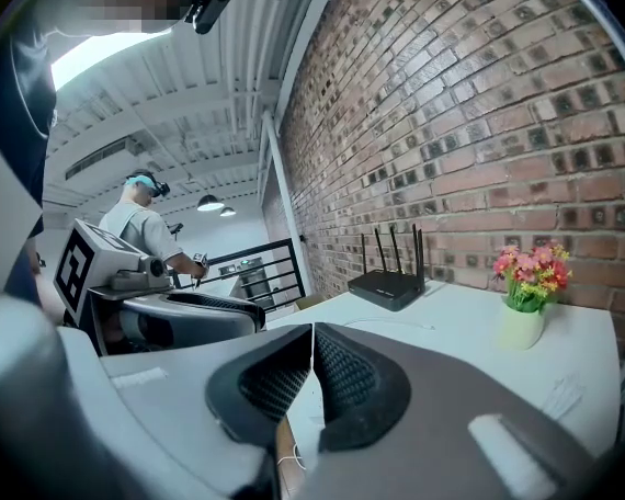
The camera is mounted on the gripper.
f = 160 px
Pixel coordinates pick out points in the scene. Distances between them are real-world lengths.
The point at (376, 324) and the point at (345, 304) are 16.5 cm apart.
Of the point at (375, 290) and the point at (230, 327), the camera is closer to the point at (230, 327).
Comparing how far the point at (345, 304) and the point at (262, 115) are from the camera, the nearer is the point at (345, 304).
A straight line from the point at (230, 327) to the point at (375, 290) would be 50.0 cm long.
